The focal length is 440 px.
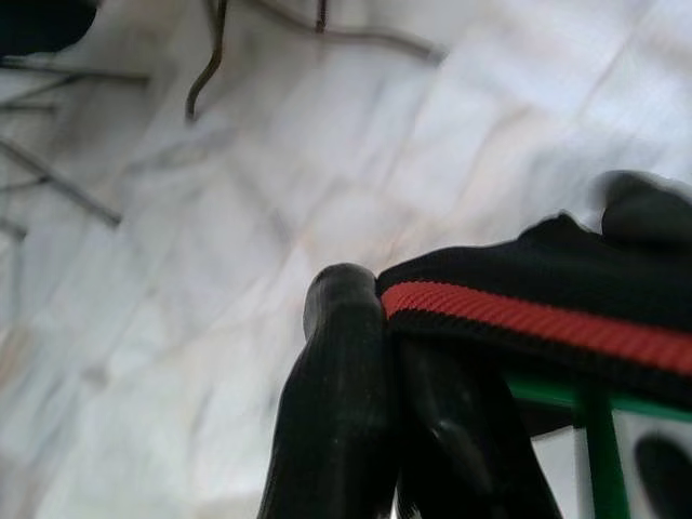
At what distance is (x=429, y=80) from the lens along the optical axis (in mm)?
840

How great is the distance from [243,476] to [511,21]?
3.241 ft

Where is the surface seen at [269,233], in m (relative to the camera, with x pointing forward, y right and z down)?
(0.909, -0.167, -0.054)

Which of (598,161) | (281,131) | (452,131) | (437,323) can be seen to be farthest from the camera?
(281,131)

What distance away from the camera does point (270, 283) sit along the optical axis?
2.897 feet

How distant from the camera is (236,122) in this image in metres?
1.01

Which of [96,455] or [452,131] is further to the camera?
[96,455]

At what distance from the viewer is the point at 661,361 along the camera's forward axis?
67 mm

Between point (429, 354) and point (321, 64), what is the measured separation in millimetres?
992

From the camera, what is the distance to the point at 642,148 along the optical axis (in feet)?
2.17

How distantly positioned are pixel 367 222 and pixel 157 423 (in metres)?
0.61

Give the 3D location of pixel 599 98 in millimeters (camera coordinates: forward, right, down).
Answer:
(704, 405, -260)

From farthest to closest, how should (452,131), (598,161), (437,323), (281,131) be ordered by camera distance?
(281,131)
(452,131)
(598,161)
(437,323)

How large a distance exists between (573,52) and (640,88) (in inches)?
4.95

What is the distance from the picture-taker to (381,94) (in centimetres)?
87.5

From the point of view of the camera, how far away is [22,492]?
1023mm

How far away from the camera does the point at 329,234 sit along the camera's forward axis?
854 mm

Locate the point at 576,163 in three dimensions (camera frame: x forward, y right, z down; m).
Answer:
(0.696, 0.363, -0.153)

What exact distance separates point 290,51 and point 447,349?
106.2 cm

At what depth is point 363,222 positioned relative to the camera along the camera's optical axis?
0.83 meters

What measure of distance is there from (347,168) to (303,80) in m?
0.25

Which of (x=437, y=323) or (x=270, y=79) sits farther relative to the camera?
(x=270, y=79)

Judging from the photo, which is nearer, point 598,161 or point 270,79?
point 598,161
